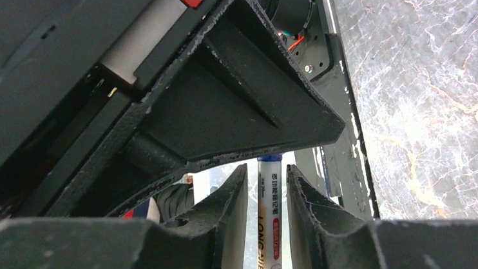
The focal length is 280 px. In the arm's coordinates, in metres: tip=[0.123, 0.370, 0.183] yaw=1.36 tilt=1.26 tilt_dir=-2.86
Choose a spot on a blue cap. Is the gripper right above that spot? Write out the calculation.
Blue cap: pixel (272, 158)
Spot straight below the gripper: (430, 168)
Gap right in the image ≈ 0.024 m (measured in the arm's xy plane; from this camera angle, the point appears left of the landing spot)
Gap up in the image ≈ 0.005 m
Image right, in the arm's axes = (cos(yaw), sin(yaw)) = (cos(1.36), sin(1.36)) = (0.209, 0.978)
Image up, in the arm's axes = (-sin(yaw), cos(yaw)) = (-0.978, 0.209)
Move = gap right · image right + gap up · image up = 0.024 · (0.209, 0.978) + 0.005 · (-0.978, 0.209) = (0.000, 0.025) m
New position = tip + move = (0.123, 0.370) + (0.000, 0.025) = (0.123, 0.395) m
Distance to move = √(0.000² + 0.025²) = 0.025 m
Lined up (within 0.02 m)? 0.025 ≥ 0.02, so no
